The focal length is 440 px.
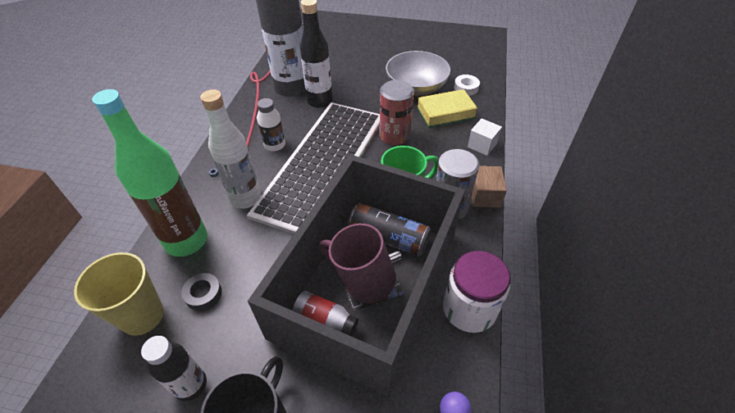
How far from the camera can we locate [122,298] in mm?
669

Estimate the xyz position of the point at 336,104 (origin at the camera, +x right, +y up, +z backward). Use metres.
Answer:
(-0.070, 0.233, -0.993)

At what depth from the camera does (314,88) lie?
96.8 cm

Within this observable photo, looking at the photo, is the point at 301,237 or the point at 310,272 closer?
the point at 301,237

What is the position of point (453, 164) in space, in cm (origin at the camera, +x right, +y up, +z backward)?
(14.0, 6.9, -71.1)

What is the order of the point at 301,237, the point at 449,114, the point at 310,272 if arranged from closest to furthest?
the point at 301,237 → the point at 310,272 → the point at 449,114

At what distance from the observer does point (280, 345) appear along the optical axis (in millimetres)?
639

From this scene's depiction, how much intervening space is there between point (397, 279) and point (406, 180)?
0.16 m

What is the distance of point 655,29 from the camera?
99.4 cm

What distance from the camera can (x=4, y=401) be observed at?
1369 millimetres

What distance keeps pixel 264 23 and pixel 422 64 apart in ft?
1.27

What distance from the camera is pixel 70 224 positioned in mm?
1783

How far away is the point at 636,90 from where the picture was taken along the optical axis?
1.04 metres

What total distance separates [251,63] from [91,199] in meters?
1.19

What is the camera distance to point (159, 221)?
67.2 cm

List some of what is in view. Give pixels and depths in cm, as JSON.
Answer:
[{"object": "bottle", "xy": [174, 368], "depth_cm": 52.7}, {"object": "sponge", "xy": [446, 108], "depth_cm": 94.8}]

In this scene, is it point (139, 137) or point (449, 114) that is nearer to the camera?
point (139, 137)

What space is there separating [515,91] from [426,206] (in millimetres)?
1912
